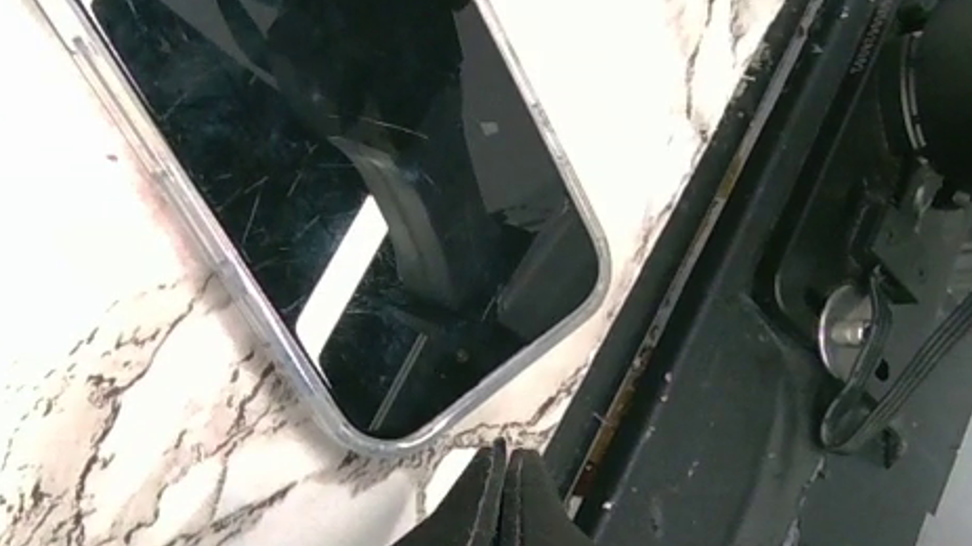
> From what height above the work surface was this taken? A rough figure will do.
0.16 metres
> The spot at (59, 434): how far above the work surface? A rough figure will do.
0.00 metres
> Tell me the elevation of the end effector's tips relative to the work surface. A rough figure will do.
0.03 metres
